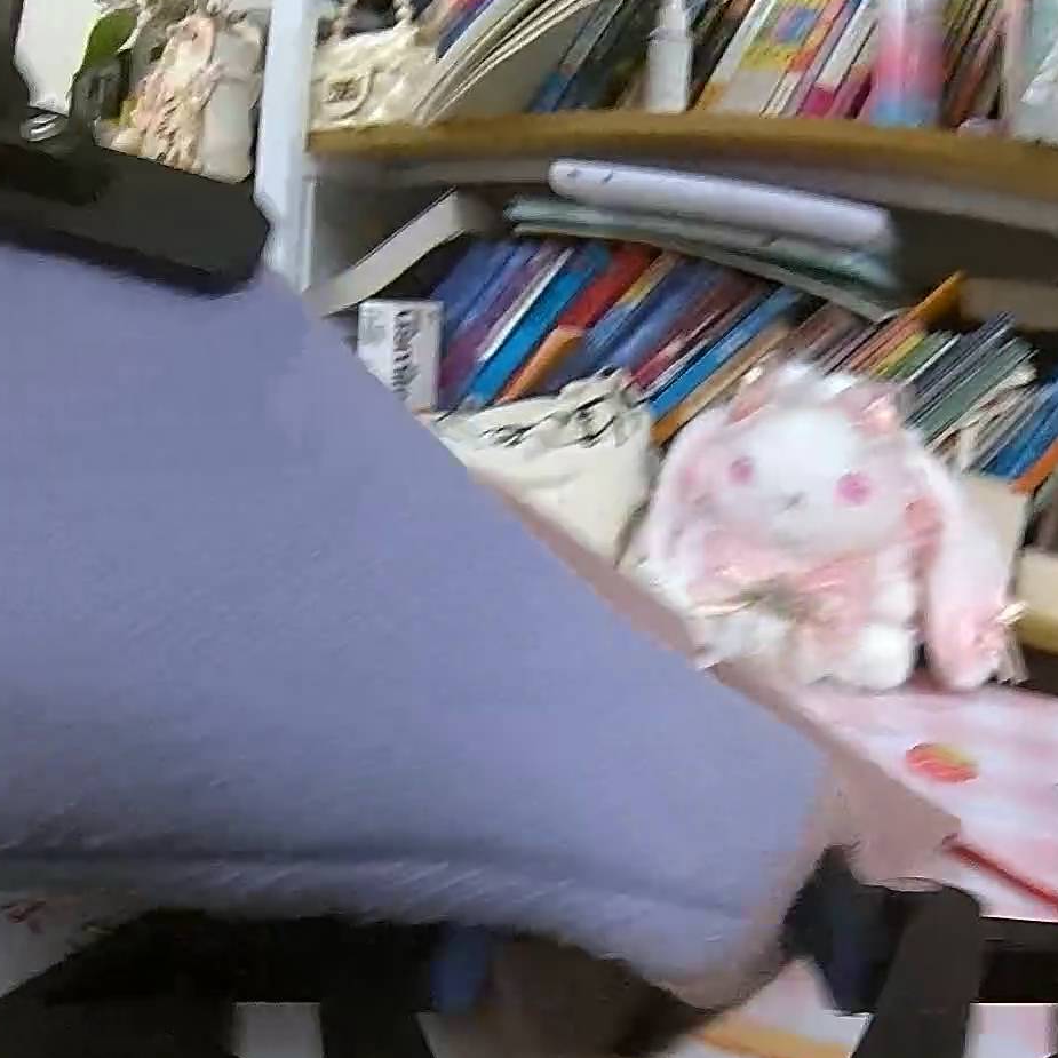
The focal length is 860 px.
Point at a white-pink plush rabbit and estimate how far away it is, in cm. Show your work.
Pixel: (811, 545)
Edges: (708, 413), (911, 673)
Size in pixels = √((911 − 708)² + (673 − 413)²) = 330 px
Physical size ≈ 19.1 cm
Depth = focal length × physical size ÷ size in pixels = 860 × 19.1 ÷ 330 = 49.8 cm
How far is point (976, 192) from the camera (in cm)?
51.0
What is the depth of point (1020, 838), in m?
0.36
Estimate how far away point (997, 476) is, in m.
0.55
